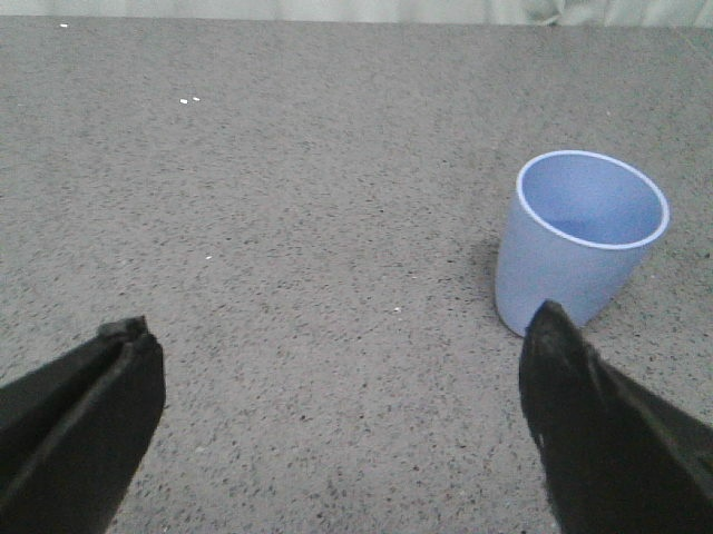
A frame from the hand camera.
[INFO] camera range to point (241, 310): 36.5 centimeters.
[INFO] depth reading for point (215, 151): 48.3 centimeters.
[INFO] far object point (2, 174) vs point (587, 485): Point (2, 174).
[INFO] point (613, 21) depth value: 68.5 centimeters.
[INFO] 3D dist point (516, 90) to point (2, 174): 48.2 centimeters.
